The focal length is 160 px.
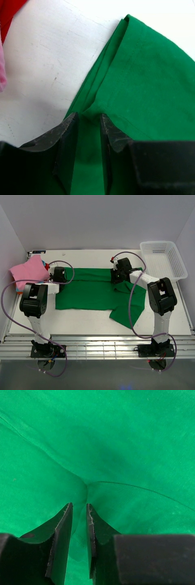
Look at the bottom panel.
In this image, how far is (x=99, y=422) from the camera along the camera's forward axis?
160 mm

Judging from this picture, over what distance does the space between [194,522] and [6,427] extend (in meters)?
0.23

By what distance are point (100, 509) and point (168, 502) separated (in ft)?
0.23

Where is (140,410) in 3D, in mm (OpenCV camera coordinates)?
(41, -72, 154)

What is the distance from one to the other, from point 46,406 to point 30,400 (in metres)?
0.02

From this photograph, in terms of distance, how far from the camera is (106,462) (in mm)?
166

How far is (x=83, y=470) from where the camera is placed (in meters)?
0.17

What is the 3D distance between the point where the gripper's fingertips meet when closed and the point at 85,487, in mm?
33

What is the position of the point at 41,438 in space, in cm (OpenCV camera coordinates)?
(-6.2, -5.3, 17.1)

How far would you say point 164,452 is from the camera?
157 mm

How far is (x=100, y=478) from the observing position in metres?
0.17

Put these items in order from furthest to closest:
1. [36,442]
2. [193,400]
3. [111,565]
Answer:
1. [36,442]
2. [193,400]
3. [111,565]

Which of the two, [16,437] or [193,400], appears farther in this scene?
[16,437]

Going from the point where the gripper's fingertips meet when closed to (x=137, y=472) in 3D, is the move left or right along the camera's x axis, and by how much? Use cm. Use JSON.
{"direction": "right", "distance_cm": 5.7}

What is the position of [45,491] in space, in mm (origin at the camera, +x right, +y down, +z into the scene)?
(-60, 5, 181)

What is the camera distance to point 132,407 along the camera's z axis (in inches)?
6.07

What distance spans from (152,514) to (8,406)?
0.20 metres

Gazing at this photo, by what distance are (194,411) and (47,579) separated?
17.3 centimetres

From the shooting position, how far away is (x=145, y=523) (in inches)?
6.77

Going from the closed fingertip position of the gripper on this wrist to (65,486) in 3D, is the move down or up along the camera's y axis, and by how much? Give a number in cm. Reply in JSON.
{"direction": "up", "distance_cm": 2.0}

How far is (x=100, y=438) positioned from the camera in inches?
6.40

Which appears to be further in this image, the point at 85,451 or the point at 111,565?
the point at 85,451

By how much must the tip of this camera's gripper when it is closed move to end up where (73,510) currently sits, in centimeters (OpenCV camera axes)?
(-1.0, 0.7, 3.2)

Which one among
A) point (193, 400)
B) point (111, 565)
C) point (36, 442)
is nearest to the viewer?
point (111, 565)

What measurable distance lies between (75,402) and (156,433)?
0.09m

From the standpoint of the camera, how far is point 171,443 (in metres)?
0.15
